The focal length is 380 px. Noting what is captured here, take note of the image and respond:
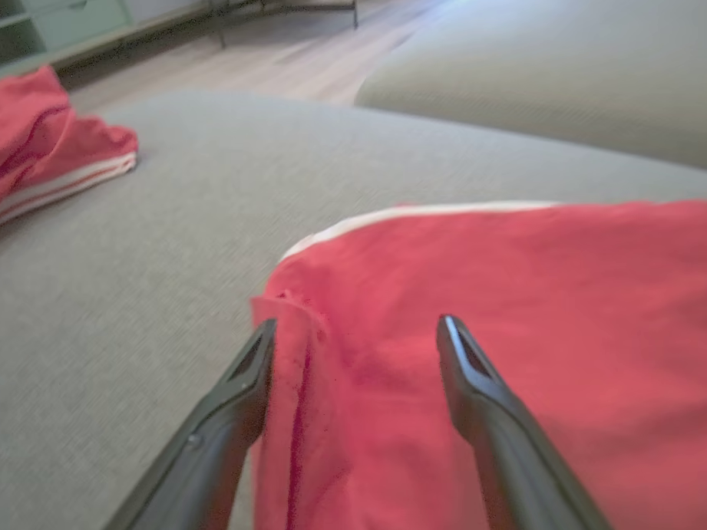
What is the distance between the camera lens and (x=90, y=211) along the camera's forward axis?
11.08 inches

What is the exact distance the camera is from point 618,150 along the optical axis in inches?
16.85

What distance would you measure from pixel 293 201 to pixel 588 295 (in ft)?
0.62

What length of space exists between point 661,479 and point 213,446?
4.12 inches

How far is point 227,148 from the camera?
1.094 feet

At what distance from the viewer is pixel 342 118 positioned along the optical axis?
1.204 feet

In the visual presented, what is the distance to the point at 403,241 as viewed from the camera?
140 millimetres

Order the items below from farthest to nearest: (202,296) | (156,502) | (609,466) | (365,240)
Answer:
(202,296), (365,240), (609,466), (156,502)

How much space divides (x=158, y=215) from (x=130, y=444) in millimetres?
163

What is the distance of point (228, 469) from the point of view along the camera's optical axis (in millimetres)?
68

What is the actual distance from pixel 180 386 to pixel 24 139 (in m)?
0.24

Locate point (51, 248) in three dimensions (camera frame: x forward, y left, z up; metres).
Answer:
(0.256, 0.206, 0.012)

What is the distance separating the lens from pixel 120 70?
2.00 meters

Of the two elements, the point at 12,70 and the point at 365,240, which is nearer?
the point at 365,240

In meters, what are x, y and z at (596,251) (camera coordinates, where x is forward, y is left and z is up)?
(0.117, -0.076, 0.004)

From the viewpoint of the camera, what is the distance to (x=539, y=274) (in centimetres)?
11.9

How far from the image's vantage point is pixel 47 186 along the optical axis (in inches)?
11.32

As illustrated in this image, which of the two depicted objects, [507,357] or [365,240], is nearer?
[507,357]

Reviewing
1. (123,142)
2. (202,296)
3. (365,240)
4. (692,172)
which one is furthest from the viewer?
(123,142)

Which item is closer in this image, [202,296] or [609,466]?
[609,466]

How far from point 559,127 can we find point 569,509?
489 millimetres

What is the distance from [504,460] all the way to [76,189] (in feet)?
1.17

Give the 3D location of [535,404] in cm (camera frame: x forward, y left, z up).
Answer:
(9.7, -4.8, -3.7)
